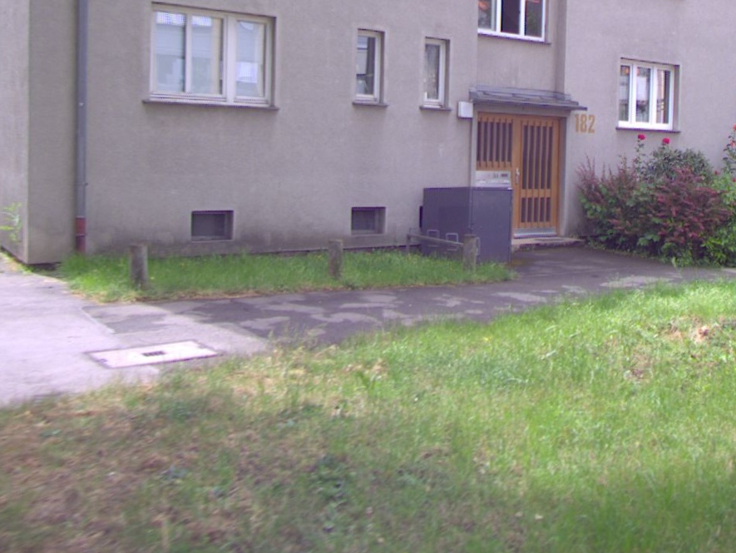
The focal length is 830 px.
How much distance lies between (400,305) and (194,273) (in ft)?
7.51

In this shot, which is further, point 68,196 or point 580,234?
point 580,234

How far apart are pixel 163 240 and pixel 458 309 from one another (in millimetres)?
4578

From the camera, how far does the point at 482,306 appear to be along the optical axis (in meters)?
8.20

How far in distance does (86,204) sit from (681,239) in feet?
28.0

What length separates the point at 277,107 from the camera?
11297 mm

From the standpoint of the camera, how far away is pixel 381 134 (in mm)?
12198

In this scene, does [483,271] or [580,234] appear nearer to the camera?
[483,271]

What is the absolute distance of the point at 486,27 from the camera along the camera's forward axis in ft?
43.8

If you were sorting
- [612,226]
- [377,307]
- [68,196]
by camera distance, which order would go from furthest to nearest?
[612,226] → [68,196] → [377,307]

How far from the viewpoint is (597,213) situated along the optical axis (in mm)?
13587

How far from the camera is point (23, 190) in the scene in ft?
33.3

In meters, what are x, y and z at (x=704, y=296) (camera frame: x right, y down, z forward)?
(2.85, 0.17, 6.83)

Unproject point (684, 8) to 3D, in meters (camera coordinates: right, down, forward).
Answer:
(6.17, -4.99, 15.20)

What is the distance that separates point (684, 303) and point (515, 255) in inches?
215

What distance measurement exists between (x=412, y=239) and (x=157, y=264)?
173 inches

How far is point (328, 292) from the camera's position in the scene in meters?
8.77

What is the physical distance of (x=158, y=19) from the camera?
10.6 m

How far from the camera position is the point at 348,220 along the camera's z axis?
476 inches

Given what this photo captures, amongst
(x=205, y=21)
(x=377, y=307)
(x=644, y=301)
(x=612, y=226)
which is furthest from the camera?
(x=612, y=226)

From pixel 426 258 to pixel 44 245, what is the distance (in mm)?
4689

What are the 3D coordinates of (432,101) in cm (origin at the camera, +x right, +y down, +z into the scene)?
(101, -265, 1272)
